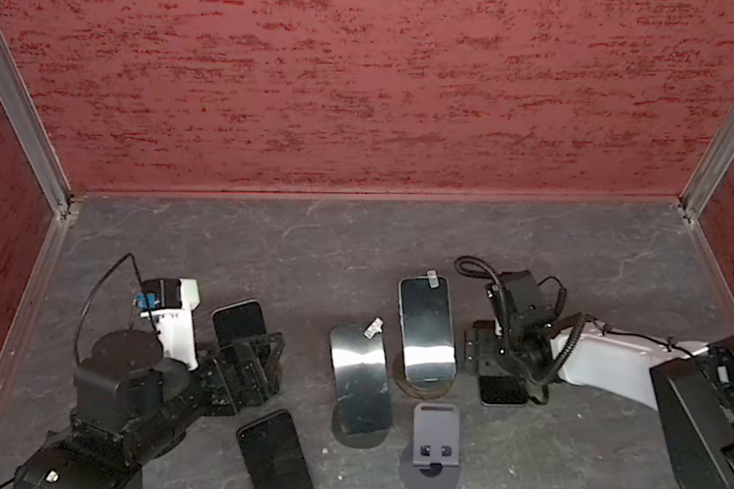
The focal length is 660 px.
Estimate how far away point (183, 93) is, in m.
1.086
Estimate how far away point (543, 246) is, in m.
1.172
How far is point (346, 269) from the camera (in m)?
1.131
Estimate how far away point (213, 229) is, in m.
1.191
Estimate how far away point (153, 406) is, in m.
0.565
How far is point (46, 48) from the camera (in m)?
1.032
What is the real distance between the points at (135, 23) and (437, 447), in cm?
74.8
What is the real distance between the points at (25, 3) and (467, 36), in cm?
65.3
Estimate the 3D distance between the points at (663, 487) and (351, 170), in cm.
71.2
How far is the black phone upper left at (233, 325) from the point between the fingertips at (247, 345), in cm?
17.7
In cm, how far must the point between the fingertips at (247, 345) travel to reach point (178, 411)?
14.3
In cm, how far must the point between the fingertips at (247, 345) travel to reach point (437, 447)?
29.5
